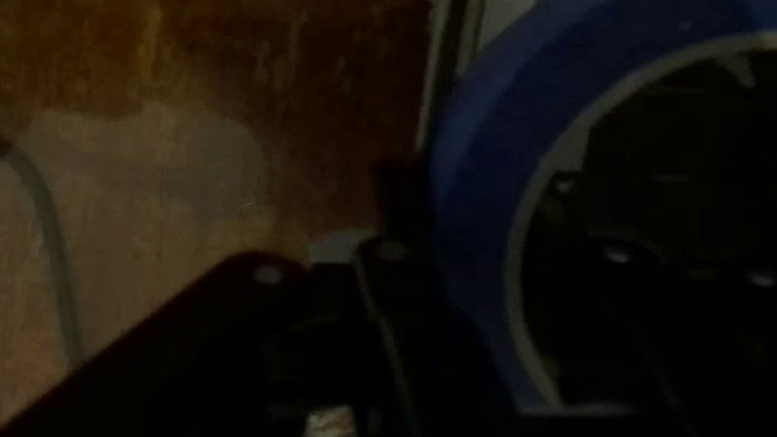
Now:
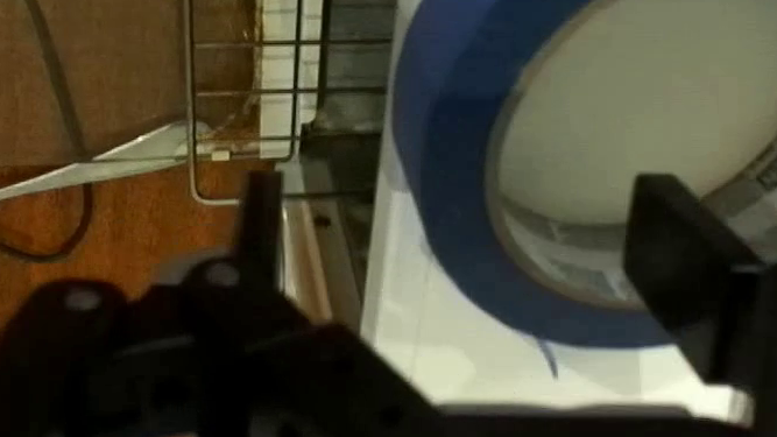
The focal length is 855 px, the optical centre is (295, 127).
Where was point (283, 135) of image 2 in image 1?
hidden
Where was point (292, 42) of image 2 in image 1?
hidden
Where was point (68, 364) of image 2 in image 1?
on the gripper
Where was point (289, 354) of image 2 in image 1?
on the gripper
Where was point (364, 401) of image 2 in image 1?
on the gripper
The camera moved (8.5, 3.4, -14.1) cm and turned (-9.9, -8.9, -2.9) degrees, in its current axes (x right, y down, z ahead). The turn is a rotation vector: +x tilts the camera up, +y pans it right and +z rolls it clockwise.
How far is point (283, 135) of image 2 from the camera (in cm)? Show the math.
Match in image 1: hidden, so can't triangulate
Depth ≈ 38.9 cm
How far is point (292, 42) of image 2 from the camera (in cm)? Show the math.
Match in image 1: hidden, so can't triangulate
Depth ≈ 36.1 cm
